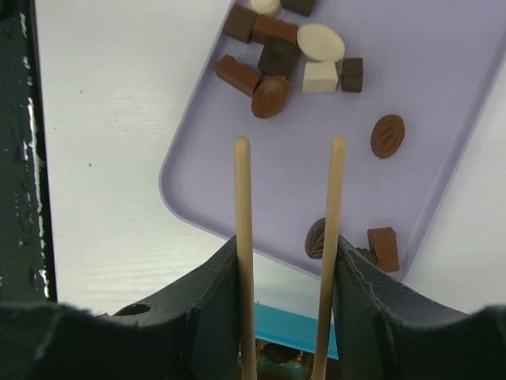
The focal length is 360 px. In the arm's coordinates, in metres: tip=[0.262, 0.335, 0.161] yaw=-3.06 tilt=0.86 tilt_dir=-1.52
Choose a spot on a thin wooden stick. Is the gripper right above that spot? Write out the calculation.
Thin wooden stick: pixel (333, 211)
Where the gripper would land: (283, 215)
Error right in the picture ≈ 0.015 m
Error up in the picture ≈ 0.014 m
Picture right, in the arm's axes = (cos(yaw), sin(yaw)) = (cos(-3.06), sin(-3.06)) = (-0.997, -0.082)
Picture up, in the arm's axes = (-sin(yaw), cos(yaw)) = (0.082, -0.997)
Move = error right × picture right + error up × picture up = 0.015 × (-0.997, -0.082) + 0.014 × (0.082, -0.997) = (-0.014, -0.015) m
New position = tip + move = (0.262, 0.335) + (-0.014, -0.015) = (0.248, 0.320) m
Length of the move = √((-0.014)² + (-0.015)²) = 0.021 m
Lined up (within 0.02 m)? 0.021 ≥ 0.02, so no
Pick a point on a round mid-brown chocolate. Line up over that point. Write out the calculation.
Round mid-brown chocolate: pixel (270, 98)
Where the gripper would land: (283, 215)
Error right in the picture ≈ -0.010 m
Error up in the picture ≈ 0.091 m
Picture right, in the arm's axes = (cos(yaw), sin(yaw)) = (cos(-3.06), sin(-3.06)) = (-0.997, -0.082)
Picture up, in the arm's axes = (-sin(yaw), cos(yaw)) = (0.082, -0.997)
Move = error right × picture right + error up × picture up = -0.010 × (-0.997, -0.082) + 0.091 × (0.082, -0.997) = (0.017, -0.090) m
New position = tip + move = (0.262, 0.335) + (0.017, -0.090) = (0.279, 0.245) m
Length of the move = √(0.017² + (-0.090)²) = 0.092 m
Lined up before the move (within 0.02 m)? 0.092 ≥ 0.02, so no
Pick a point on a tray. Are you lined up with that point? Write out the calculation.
Tray: pixel (431, 42)
Where the gripper would land: (283, 215)
Error right in the picture ≈ 0.123 m
Error up in the picture ≈ 0.141 m
Picture right, in the arm's axes = (cos(yaw), sin(yaw)) = (cos(-3.06), sin(-3.06)) = (-0.997, -0.082)
Picture up, in the arm's axes = (-sin(yaw), cos(yaw)) = (0.082, -0.997)
Move = error right × picture right + error up × picture up = 0.123 × (-0.997, -0.082) + 0.141 × (0.082, -0.997) = (-0.111, -0.151) m
New position = tip + move = (0.262, 0.335) + (-0.111, -0.151) = (0.151, 0.184) m
Length of the move = √((-0.111)² + (-0.151)²) = 0.187 m
Lined up (within 0.02 m)? 0.187 ≥ 0.02, so no
